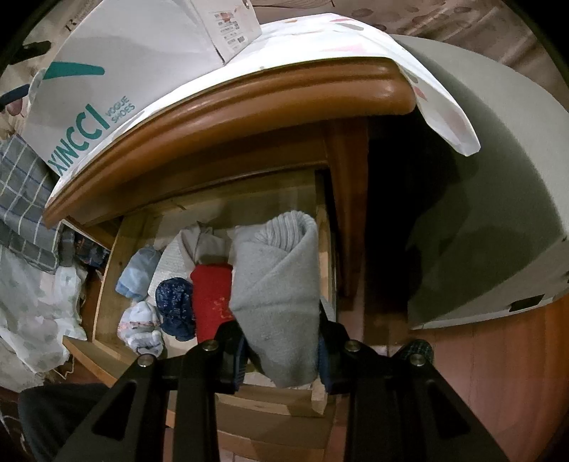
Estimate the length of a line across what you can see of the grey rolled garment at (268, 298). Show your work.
Actual span ≈ 3.8 cm
Opposite edges: (230, 298), (320, 299)
Apparent span = sqrt((320 - 230)^2 + (299 - 298)^2) = 90 px
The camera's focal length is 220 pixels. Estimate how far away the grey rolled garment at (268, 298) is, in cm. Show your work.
Depth = focal length * actual span / apparent span = 220 * 3.8 / 90 = 9.3 cm
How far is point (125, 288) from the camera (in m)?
0.287
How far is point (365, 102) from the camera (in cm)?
7.4
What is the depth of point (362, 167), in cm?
14.4
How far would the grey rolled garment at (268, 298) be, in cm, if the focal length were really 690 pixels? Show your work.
Depth = focal length * actual span / apparent span = 690 * 3.8 / 90 = 29.1 cm
